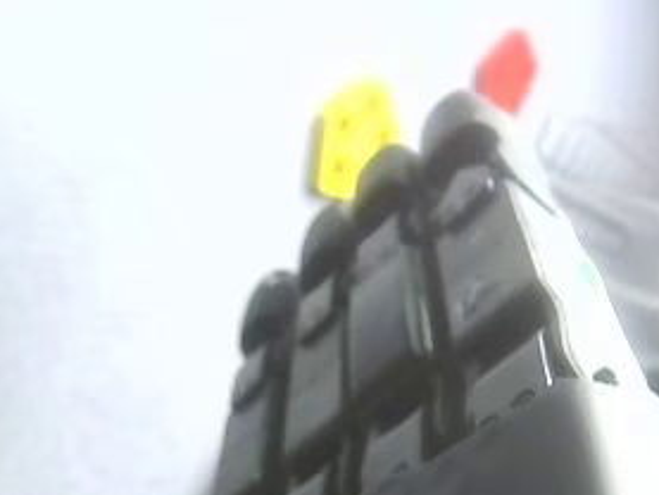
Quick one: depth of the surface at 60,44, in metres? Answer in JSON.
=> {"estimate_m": 0.250}
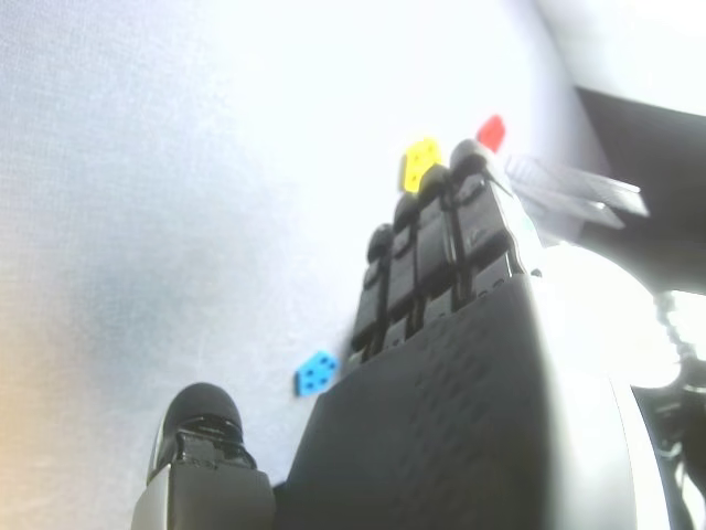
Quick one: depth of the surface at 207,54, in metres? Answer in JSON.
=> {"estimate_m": 0.195}
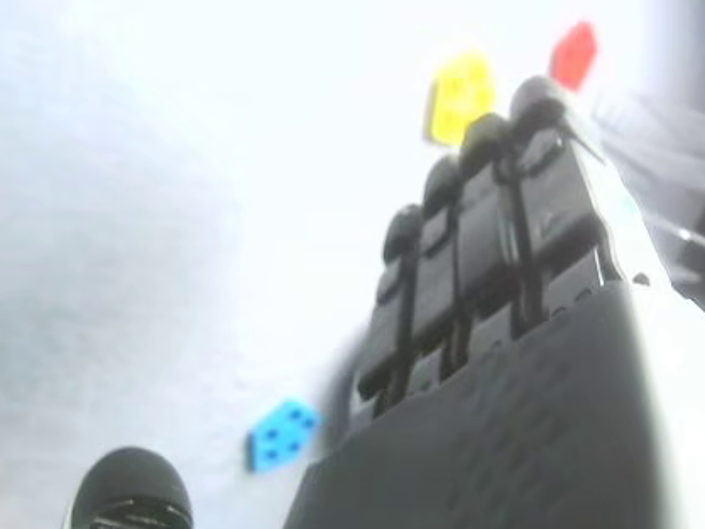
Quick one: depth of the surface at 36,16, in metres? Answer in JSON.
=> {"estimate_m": 0.185}
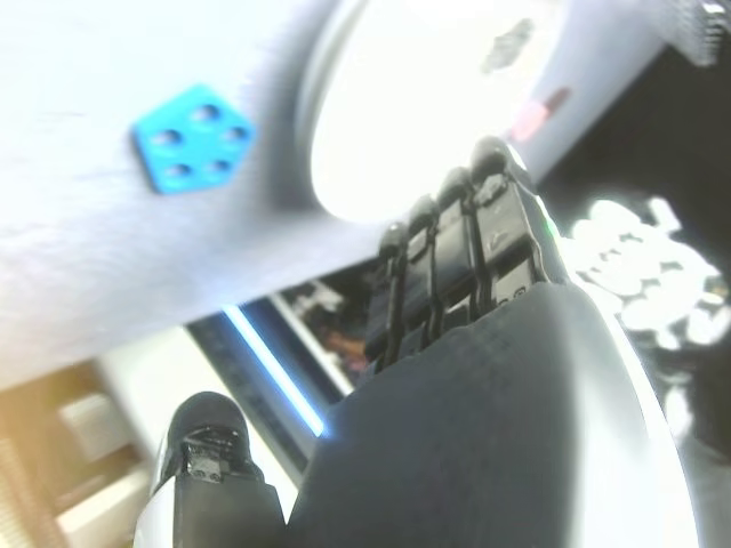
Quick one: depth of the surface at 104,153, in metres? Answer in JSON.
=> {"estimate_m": 0.138}
